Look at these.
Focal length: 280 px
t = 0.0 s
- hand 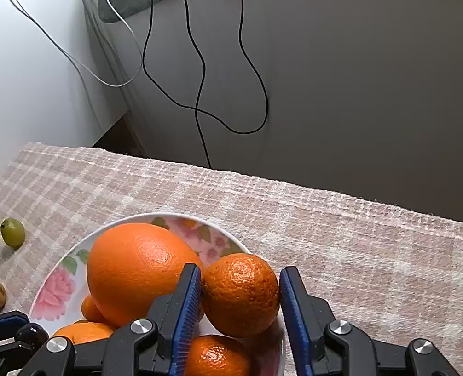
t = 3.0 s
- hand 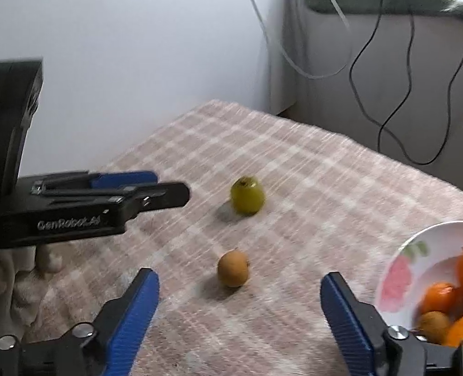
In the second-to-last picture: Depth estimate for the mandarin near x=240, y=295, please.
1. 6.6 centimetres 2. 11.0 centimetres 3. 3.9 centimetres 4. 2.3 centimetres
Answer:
2
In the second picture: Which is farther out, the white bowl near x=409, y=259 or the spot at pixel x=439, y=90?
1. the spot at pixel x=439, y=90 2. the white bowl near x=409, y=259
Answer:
1
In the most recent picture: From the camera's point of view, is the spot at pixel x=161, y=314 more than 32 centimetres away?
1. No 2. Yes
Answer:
1
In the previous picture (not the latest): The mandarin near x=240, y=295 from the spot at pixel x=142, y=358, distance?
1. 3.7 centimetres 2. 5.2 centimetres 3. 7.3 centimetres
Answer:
2
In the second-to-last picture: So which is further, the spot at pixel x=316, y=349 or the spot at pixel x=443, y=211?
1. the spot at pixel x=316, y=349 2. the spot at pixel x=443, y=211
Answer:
2
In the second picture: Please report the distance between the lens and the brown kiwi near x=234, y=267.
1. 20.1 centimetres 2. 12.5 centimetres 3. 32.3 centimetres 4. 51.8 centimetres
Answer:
1
